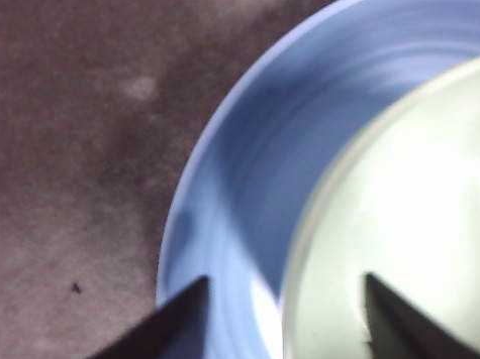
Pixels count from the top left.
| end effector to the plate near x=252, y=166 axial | 37 millimeters |
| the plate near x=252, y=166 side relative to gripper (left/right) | left |
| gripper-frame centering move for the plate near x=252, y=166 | left: 13 millimeters / up: 22 millimeters |
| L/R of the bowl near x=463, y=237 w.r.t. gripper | right |
